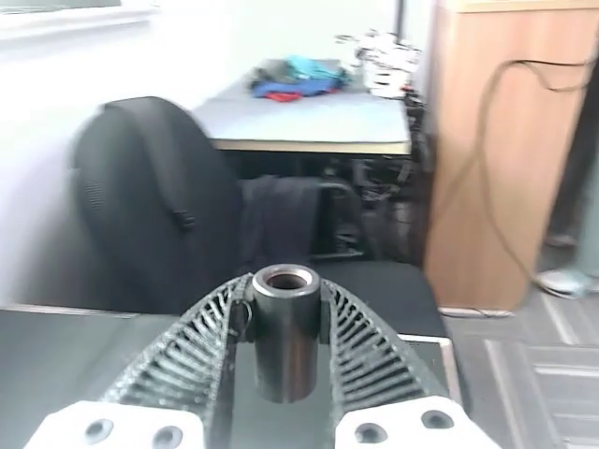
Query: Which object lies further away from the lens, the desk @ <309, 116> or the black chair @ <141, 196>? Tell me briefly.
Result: The desk is farther.
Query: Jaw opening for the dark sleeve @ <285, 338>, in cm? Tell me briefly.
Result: Approximately 1.9 centimetres.
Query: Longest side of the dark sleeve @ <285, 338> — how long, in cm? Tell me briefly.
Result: Probably 4.2 centimetres.
